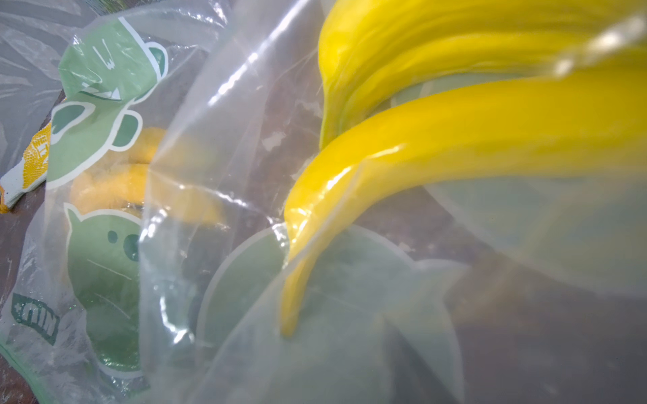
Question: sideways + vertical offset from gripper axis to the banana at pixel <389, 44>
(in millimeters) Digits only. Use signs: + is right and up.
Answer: [28, 100]

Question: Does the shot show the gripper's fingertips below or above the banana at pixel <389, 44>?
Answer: below

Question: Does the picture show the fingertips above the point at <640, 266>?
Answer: no

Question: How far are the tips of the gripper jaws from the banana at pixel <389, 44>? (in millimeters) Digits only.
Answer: 114

